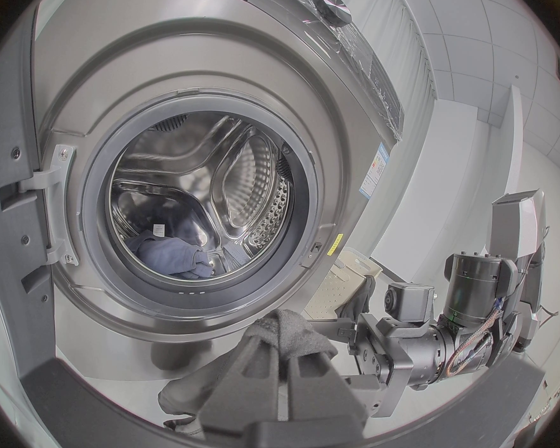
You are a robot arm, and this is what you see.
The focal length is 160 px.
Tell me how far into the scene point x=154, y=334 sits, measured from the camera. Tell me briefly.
Point x=154, y=334 appears at a camera distance of 20.0 centimetres.
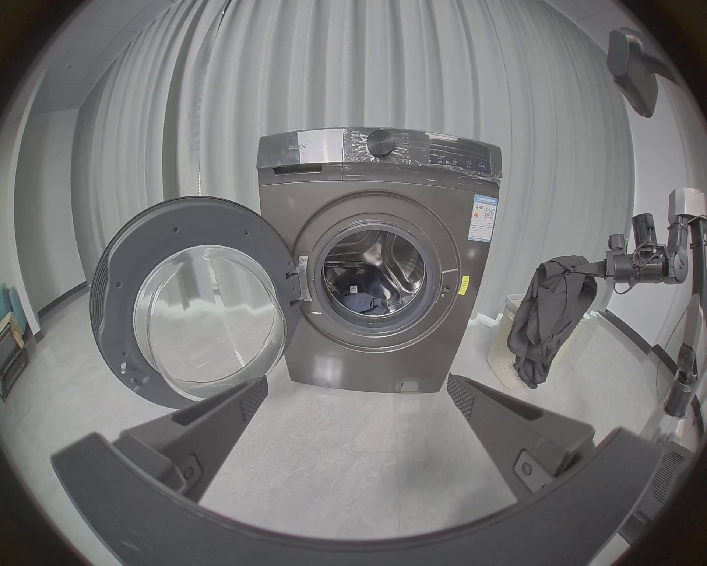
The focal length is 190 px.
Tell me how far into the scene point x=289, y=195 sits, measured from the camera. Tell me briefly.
Point x=289, y=195 appears at a camera distance of 42.5 centimetres.
